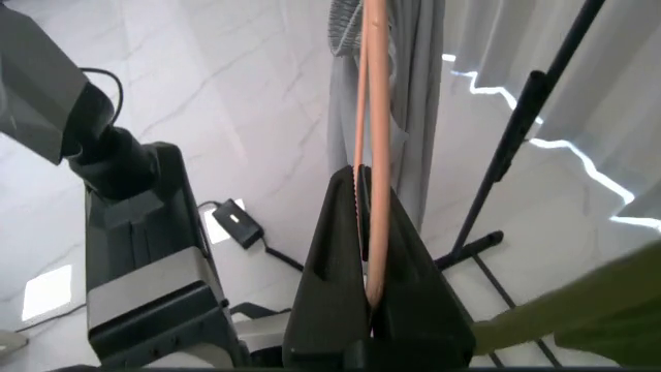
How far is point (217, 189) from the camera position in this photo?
4.774 ft

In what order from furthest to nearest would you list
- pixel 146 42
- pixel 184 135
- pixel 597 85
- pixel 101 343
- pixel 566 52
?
1. pixel 146 42
2. pixel 184 135
3. pixel 597 85
4. pixel 566 52
5. pixel 101 343

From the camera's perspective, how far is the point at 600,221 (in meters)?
1.109

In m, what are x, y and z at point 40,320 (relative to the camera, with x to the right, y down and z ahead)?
(-1.039, 0.482, 1.189)

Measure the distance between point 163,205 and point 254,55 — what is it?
1.783 meters

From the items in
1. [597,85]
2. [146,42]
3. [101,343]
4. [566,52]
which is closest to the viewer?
[101,343]

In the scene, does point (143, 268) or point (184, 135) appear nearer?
point (143, 268)

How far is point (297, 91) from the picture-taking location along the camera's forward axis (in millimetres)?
1816

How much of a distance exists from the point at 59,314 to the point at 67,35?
83.71 inches

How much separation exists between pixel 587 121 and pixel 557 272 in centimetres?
58.5

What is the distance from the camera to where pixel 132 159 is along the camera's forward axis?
0.457 meters

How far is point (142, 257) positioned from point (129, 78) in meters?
1.979

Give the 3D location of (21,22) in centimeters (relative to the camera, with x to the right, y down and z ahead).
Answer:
(-31.3, -16.9, 33.5)

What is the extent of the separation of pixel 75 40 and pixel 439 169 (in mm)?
2604

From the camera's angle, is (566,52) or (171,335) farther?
(566,52)

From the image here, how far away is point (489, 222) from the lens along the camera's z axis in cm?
115.3

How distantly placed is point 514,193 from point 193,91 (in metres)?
1.693

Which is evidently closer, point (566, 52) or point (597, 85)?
point (566, 52)

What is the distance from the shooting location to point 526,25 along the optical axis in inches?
49.99

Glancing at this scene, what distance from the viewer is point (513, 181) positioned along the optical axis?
1.237m

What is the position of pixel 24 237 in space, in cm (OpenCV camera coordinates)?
(-127.9, 20.8, 138.3)

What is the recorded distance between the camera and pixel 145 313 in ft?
1.226

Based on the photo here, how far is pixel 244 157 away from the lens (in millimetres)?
1577
